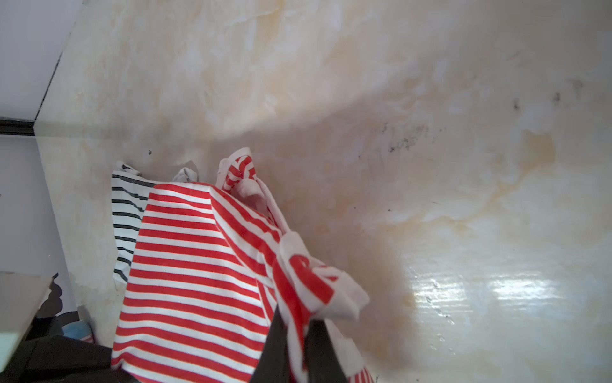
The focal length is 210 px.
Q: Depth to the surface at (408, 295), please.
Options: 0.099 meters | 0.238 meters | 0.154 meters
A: 0.154 meters
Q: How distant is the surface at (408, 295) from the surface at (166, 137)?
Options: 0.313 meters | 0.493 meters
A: 0.313 meters
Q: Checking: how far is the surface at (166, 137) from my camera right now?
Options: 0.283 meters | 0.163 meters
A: 0.283 meters
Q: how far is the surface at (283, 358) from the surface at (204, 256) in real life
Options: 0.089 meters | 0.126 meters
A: 0.126 meters
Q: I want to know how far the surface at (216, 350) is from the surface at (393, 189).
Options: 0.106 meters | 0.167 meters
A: 0.167 meters
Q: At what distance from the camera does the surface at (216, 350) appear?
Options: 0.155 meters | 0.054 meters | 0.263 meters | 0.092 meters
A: 0.155 meters
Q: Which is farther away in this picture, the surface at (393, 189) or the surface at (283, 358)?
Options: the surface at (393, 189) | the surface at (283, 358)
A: the surface at (393, 189)
